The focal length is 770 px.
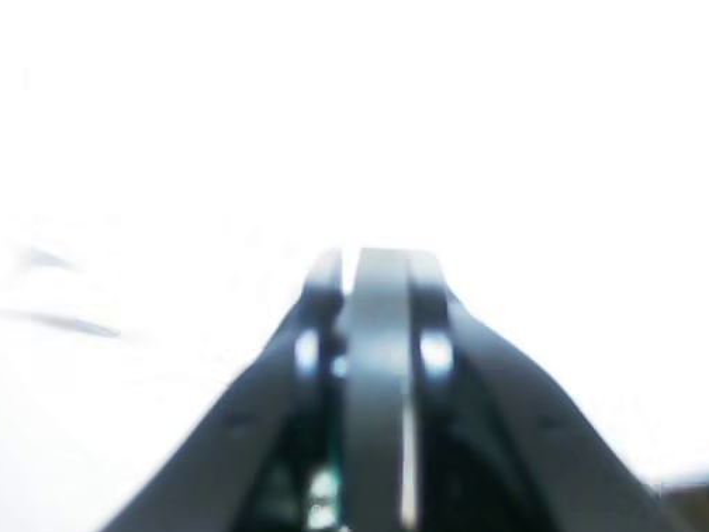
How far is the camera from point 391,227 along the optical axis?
211 millimetres

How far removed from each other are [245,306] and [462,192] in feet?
0.22

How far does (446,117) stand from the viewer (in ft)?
0.71

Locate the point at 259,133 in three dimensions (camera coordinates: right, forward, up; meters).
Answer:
(-0.027, 0.229, 0.037)

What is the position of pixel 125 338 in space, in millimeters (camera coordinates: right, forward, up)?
(-64, 221, -21)

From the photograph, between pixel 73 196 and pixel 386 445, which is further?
pixel 73 196

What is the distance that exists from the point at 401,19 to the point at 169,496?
0.602 feet

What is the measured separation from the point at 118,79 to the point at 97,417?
0.336 ft

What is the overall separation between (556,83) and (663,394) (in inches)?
3.44

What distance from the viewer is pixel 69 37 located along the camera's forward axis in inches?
10.04

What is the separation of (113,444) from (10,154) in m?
0.10

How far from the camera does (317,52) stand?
0.762 ft

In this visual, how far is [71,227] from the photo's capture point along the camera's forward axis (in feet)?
0.77

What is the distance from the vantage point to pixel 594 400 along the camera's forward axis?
0.18 metres

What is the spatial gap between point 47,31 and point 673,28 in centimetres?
18.7

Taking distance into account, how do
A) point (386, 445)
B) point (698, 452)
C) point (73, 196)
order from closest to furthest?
point (386, 445) < point (698, 452) < point (73, 196)

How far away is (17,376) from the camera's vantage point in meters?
0.23

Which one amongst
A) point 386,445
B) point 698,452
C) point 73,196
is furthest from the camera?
point 73,196

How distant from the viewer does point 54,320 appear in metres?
0.23

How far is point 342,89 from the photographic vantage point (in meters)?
0.23

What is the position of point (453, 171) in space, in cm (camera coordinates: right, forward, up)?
(2.7, 21.1, 2.5)
